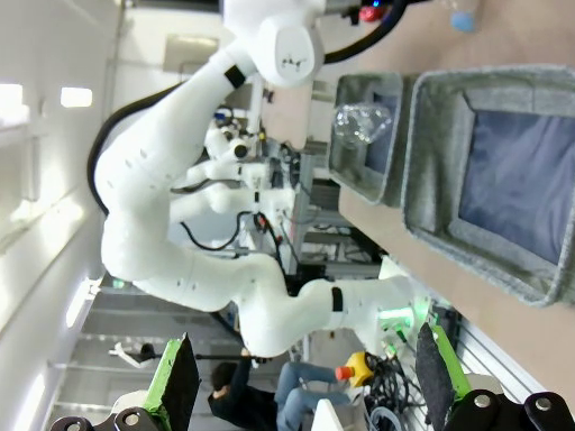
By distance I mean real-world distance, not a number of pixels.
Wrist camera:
* **pixel 325,118 → pixel 8,351 length:** 262.8 centimetres.
* **pixel 364,308 distance from pixel 411,210:** 38.5 centimetres.
* **depth of pixel 423,190:** 55.4 centimetres.
* **distance camera to pixel 8,351:** 233.8 centimetres.
